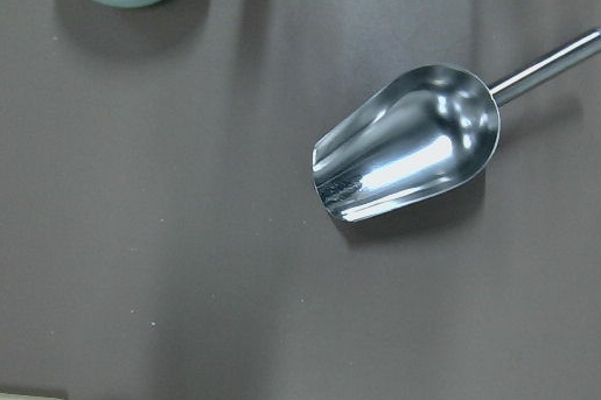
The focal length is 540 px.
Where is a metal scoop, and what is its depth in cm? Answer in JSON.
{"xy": [424, 134], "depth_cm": 40.0}
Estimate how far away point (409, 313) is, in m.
0.42
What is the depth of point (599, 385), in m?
0.41
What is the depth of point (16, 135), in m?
0.45
